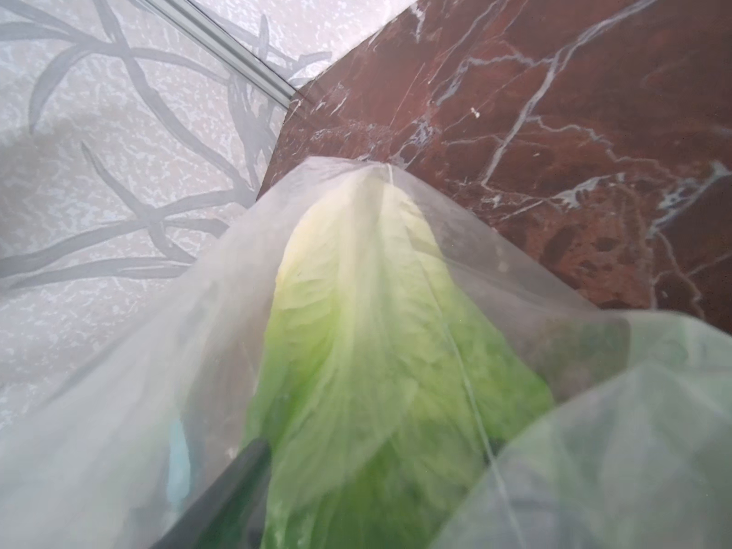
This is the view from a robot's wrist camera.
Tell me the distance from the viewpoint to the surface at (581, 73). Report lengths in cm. Around 16.4 cm
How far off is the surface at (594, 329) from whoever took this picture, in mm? Around 124 mm
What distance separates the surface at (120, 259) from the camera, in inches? Around 18.9 in
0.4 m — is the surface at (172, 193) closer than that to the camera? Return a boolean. False
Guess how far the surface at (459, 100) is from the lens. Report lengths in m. Around 0.228 m
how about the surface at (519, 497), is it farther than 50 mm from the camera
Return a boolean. True
